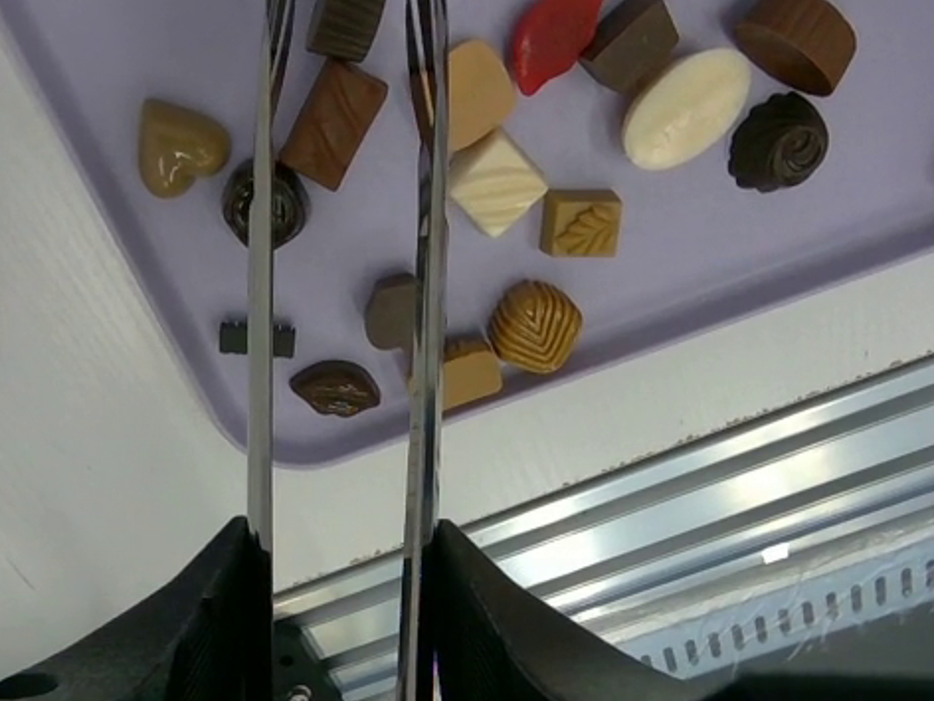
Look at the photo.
Query: Going by the picture, should the lilac tray at pixel (111, 34) be shifted left or right to make it more off-centre?
Result: left
Query: Does hugging the left side of the frame give more or less clearance from the lilac tray at pixel (111, 34) than hugging the right side?
Result: less
